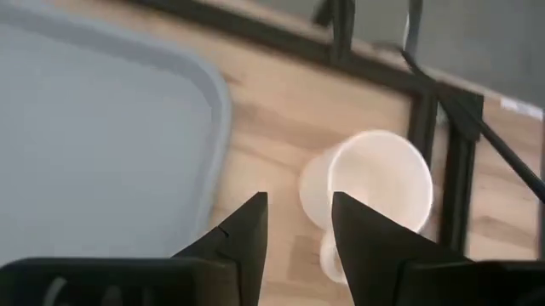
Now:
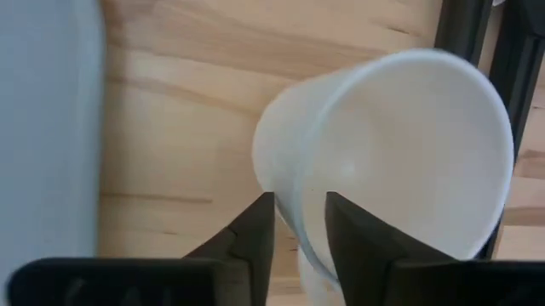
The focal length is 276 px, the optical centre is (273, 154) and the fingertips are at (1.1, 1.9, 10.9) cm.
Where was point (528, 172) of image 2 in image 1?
[487, 233]
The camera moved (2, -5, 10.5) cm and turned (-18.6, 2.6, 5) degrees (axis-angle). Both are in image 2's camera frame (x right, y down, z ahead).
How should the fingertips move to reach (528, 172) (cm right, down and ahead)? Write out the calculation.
Same point in image 1: (487, 233)
Lens distortion: small
Corrected for the turn = (487, 233) rotated by (18.6, -2.6, -5) degrees = (464, 123)
Disparity in x = 464 - 528 = -64 px
Pixels from centre = 464 - 273 = 191 px
Depth = (focal length × move right - pixels from centre × move ahead) / disparity = (276 × 2 - 191 × 10.5) / (-64) = (552 - 2005.5) / (-64) = -1453.5 / (-64) = 22.7 cm
Right of the camera ≈ 21.2 cm
Down from the camera ≈ 1.6 cm
Offset = (right, down, depth) - fingertips = (21.2, 1.6, 22.7) - (1.1, 1.9, 10.9) = (20.1, -0.3, 11.8) cm
Between the fingers? no
